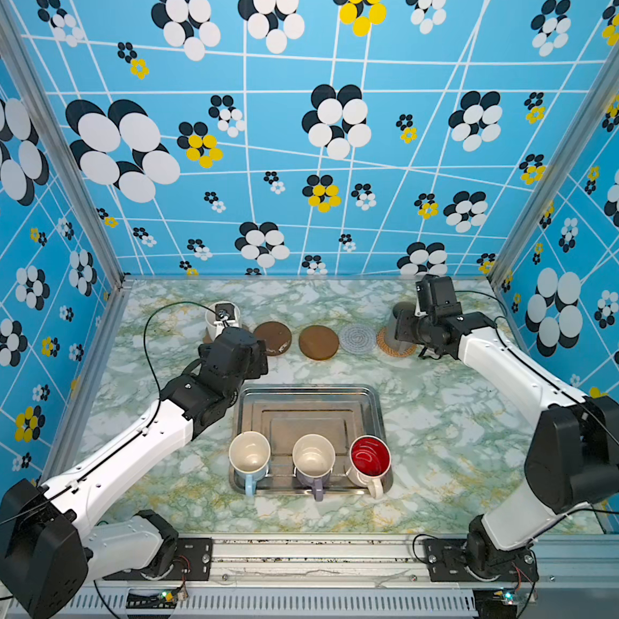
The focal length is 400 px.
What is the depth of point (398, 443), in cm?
89.9
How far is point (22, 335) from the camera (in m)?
0.84
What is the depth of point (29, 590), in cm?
40.5
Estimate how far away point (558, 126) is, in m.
0.91
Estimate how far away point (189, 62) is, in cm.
80.9
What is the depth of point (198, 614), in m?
0.71
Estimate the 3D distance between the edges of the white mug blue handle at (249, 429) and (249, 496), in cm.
12.5
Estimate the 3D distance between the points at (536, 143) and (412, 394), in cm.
66.7
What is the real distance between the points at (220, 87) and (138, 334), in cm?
65.3
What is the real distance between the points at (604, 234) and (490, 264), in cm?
38.3
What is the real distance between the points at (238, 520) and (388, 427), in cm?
39.3
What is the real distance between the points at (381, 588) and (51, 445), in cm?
79.0
